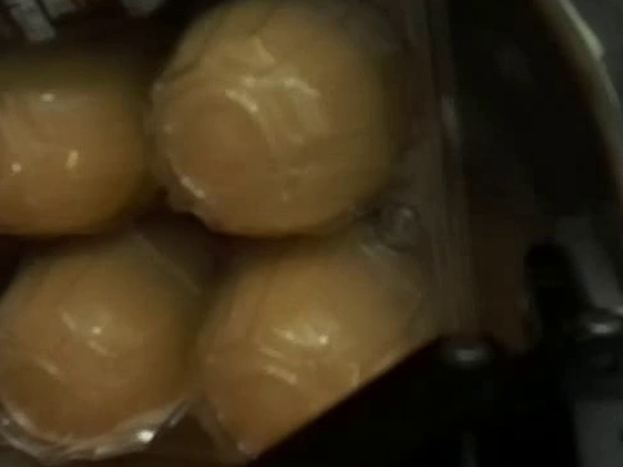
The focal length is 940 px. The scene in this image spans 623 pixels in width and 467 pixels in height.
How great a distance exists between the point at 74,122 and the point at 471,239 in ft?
0.256

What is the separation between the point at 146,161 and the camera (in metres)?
0.188

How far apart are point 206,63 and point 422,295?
2.36 inches

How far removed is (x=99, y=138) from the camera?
0.182m

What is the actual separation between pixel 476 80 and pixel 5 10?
0.083 metres

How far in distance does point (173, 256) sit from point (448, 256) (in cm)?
5.7

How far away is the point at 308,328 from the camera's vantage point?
0.569ft

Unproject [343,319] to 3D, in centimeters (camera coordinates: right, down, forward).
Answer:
(0.6, 1.6, 17.5)

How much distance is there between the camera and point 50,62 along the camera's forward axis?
182 mm

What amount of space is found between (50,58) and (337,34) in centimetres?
5.5

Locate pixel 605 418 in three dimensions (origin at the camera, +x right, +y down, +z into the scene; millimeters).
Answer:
(32, 20, 99)

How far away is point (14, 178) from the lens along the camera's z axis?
0.594 ft

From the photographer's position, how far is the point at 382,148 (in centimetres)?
17.2

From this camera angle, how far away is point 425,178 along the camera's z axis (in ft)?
0.593

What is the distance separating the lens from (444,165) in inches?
7.08

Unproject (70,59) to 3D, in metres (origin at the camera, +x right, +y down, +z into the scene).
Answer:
(-0.045, -0.033, 0.183)

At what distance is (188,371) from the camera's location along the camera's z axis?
0.640ft
